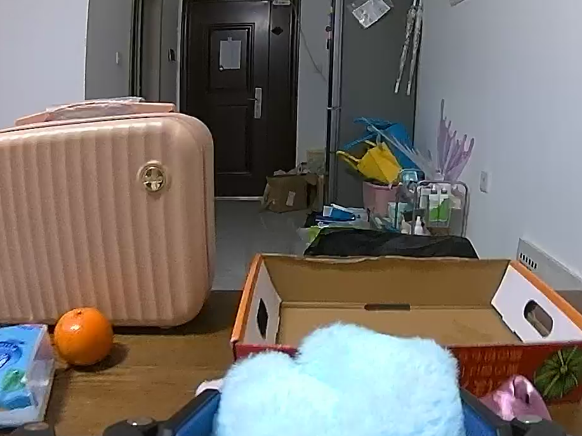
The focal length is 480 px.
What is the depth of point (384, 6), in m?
2.673
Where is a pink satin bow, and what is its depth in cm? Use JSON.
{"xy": [523, 395], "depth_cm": 29.2}
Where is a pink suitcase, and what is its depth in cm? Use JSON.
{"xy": [85, 224], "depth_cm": 45.2}
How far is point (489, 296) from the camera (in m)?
0.613
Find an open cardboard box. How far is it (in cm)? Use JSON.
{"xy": [402, 314], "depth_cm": 59.4}
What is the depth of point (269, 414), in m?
0.118
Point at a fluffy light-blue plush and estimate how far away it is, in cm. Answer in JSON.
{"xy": [339, 428], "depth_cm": 11.6}
